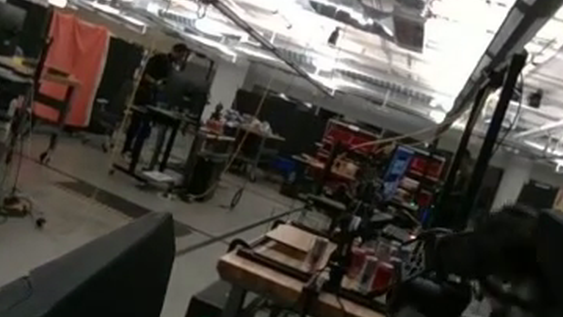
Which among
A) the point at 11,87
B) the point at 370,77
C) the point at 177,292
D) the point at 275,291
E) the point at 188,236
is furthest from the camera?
the point at 370,77

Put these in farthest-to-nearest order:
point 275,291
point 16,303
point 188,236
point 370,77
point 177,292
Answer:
point 370,77
point 188,236
point 177,292
point 275,291
point 16,303

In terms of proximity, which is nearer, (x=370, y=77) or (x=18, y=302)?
(x=18, y=302)

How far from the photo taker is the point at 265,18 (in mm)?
5709

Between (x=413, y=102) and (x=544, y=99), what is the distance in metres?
1.48

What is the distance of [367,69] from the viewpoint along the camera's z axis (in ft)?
18.35

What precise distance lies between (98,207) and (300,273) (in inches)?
129.34

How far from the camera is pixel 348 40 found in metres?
5.60

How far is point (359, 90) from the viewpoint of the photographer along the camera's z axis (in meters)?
5.67

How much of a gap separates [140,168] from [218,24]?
6.049ft

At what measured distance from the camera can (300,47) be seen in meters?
5.73

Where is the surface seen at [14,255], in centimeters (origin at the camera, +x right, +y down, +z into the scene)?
(-168.1, 61.0, 332.3)

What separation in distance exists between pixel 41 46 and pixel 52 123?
1294mm

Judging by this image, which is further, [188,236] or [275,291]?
[188,236]

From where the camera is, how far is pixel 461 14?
184.06 inches

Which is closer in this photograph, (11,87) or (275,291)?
(275,291)

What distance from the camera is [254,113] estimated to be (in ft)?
19.38

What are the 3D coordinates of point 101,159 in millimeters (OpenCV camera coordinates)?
(-2165, 8, 6276)

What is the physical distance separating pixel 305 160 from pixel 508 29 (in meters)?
3.23

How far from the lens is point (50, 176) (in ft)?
17.06

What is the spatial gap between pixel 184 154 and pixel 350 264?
4244mm

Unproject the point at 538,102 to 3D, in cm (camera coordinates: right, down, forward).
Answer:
(283.7, -61.2, 540.3)

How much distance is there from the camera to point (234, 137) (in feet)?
19.40
